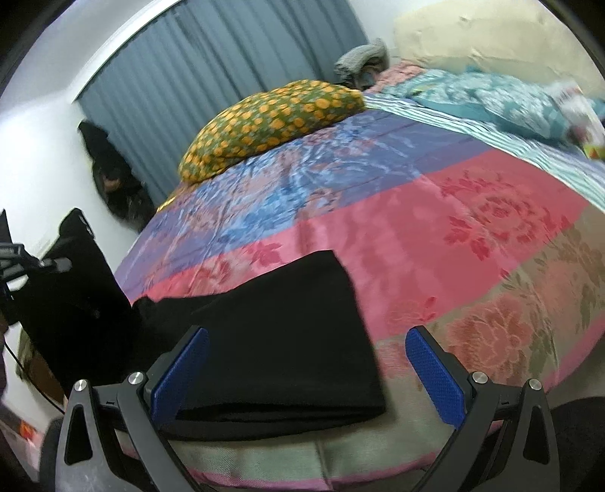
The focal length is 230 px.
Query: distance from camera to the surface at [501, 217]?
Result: 20.6 centimeters, roughly.
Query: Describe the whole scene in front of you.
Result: A bed is spread with a shiny floral cover in broad bands of blue, pink and beige, and a piece of black fabric lies across its near edge. A green pillow with orange spots is on the far side, and more bedding is piled towards the headboard. Behind the bed are white walls and a grey-blue curtain, and your two open fingers with blue pads are in the foreground.
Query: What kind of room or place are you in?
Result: You are in what looks like a bedroom, facing a bed.
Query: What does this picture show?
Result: A gripper with blue pads is in front of a bed with a colourful floral cover, with a black cloth lying on the near edge and pillows further back.
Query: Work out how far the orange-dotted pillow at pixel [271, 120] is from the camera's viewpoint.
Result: The camera is 85.0 centimeters from the orange-dotted pillow at pixel [271, 120].
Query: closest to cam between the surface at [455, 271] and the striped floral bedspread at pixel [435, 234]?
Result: That would be the surface at [455, 271].
